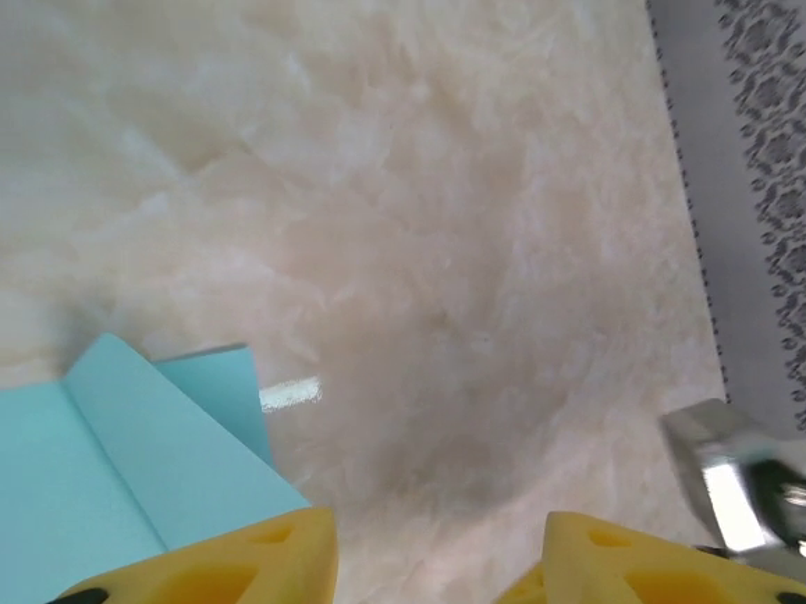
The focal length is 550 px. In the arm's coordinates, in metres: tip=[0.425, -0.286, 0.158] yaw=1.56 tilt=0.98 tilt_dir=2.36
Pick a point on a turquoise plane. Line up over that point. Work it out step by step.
Turquoise plane: pixel (125, 471)
Spot straight below the gripper: (161, 484)
Offset right in the picture ≈ -0.009 m
Offset up in the picture ≈ 0.004 m
Picture right, in the arm's axes = (cos(yaw), sin(yaw)) = (cos(1.56), sin(1.56)) = (0.011, 1.000)
Picture up, in the arm's axes = (-sin(yaw), cos(yaw)) = (-1.000, 0.011)
Move = offset right × picture right + offset up × picture up = -0.009 × (0.011, 1.000) + 0.004 × (-1.000, 0.011) = (-0.004, -0.009) m
Target = tip + move = (0.425, -0.286) + (-0.004, -0.009) = (0.421, -0.295) m
Distance to move = √((-0.004)² + (-0.009)²) = 0.010 m
Lined up already (within 0.02 m)? 0.010 < 0.02, so yes
